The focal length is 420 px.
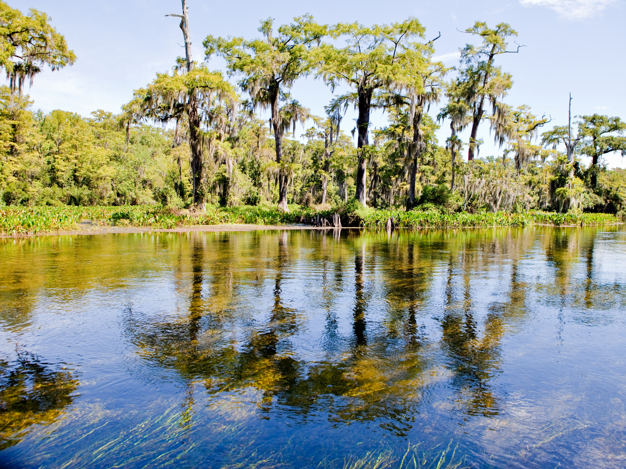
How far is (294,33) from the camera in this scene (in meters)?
31.4

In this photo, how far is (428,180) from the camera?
43520 mm

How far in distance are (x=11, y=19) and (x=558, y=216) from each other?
40.4m

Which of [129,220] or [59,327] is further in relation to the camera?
[129,220]

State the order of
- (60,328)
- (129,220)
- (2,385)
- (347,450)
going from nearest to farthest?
(347,450)
(2,385)
(60,328)
(129,220)

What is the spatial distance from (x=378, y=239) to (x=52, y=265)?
13882 mm

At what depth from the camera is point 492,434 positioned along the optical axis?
11.7 ft

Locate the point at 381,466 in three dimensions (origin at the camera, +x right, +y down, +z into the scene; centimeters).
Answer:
(52, 178, 320)

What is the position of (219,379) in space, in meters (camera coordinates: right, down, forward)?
(-1.02, 1.59, 4.63)

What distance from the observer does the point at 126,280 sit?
32.6ft

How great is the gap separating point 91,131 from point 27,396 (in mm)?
48649

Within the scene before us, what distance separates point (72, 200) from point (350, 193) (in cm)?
3512

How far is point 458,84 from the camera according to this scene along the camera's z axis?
33494 millimetres

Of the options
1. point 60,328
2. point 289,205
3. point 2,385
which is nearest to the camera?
point 2,385

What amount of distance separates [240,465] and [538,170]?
1943 inches

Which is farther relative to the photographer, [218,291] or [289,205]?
[289,205]

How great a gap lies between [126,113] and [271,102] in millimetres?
10197

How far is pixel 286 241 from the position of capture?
19809mm

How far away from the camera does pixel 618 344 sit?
5.62m

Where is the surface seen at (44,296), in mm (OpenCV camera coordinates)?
(-5142, 1194, 8242)

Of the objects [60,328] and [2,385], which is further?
[60,328]

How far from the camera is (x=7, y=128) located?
115 ft

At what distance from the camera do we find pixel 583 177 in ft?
146
